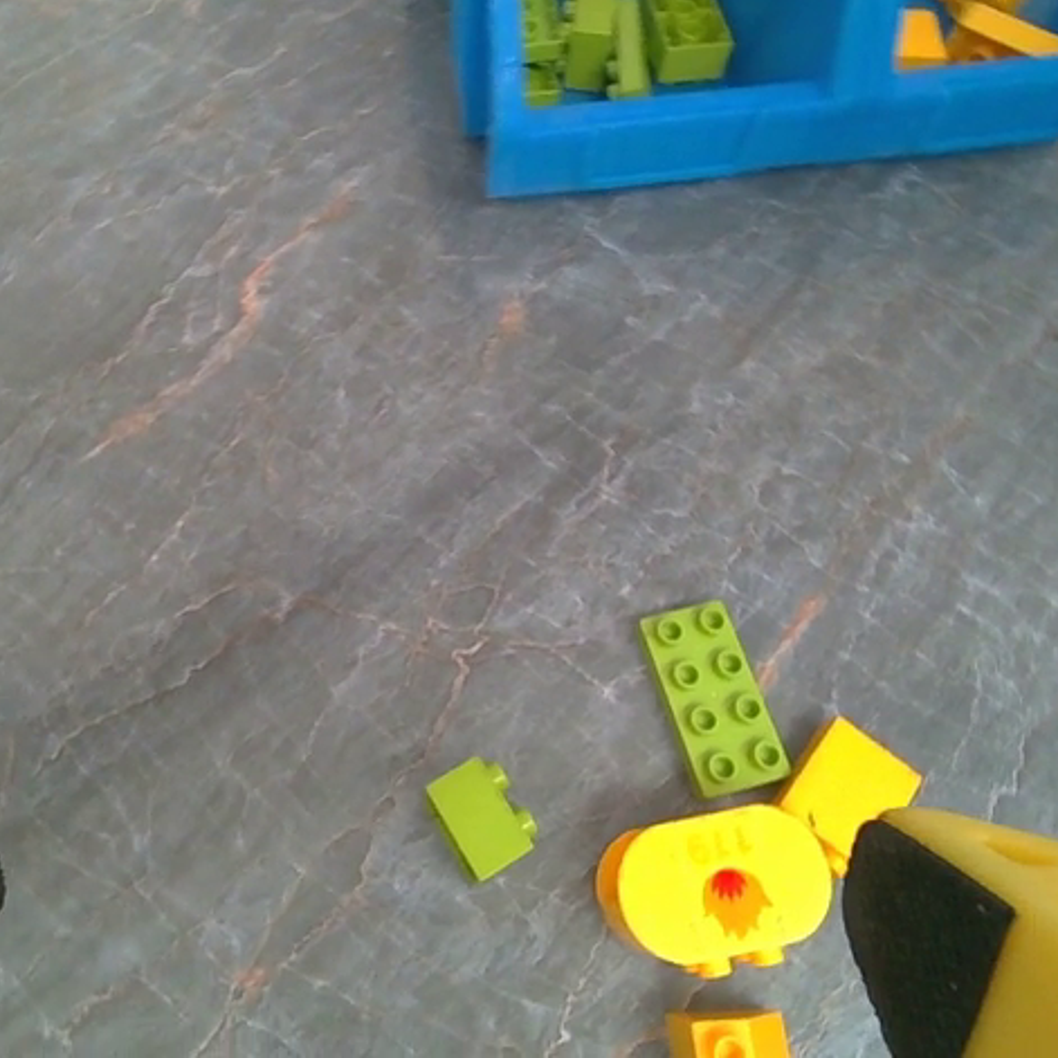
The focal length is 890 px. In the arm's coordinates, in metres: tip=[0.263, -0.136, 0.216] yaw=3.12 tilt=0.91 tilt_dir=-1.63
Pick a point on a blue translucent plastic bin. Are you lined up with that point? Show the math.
Blue translucent plastic bin: pixel (814, 93)
Going straight down, the gripper lands at: (402, 921)
Error right in the picture ≈ 0.167 m
Error up in the picture ≈ 0.308 m
Picture right, in the arm's axes = (cos(yaw), sin(yaw)) = (cos(3.12), sin(3.12)) = (-1.000, 0.022)
Picture up, in the arm's axes = (-sin(yaw), cos(yaw)) = (-0.022, -1.000)
Move = error right × picture right + error up × picture up = 0.167 × (-1.000, 0.022) + 0.308 × (-0.022, -1.000) = (-0.174, -0.304) m
New position = tip + move = (0.263, -0.136) + (-0.174, -0.304) = (0.089, -0.440) m
Length of the move = √((-0.174)² + (-0.304)²) = 0.350 m
Lined up (within 0.02 m)? 0.350 ≥ 0.02, so no
